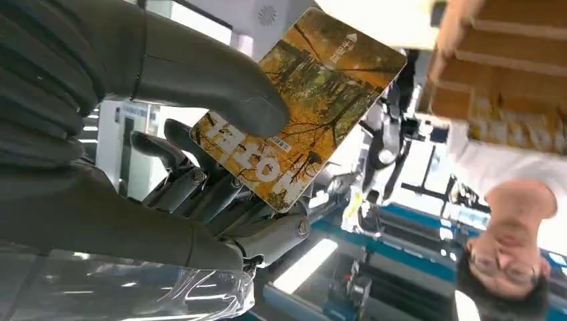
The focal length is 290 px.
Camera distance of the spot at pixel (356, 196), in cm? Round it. 215 centimeters
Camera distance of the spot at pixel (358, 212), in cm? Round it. 214 centimeters
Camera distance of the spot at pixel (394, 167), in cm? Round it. 186 centimeters
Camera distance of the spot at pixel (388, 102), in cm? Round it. 182 centimeters
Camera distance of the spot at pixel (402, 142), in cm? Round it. 184 centimeters
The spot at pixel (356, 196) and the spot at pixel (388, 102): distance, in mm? 720 millimeters
